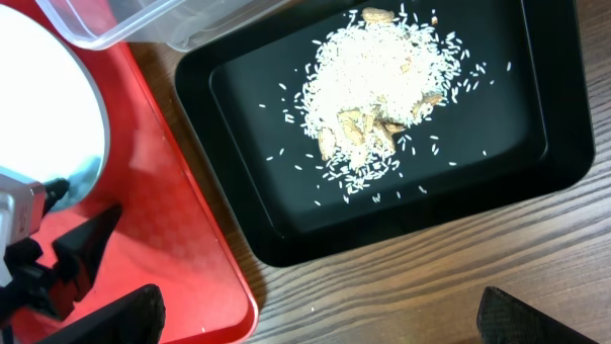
Depth-wise, along the approach, the white plate near (55, 136) lies in front of the fingers by 212 mm.
Relative to the gripper, the white plate near (55, 136) is on the left.
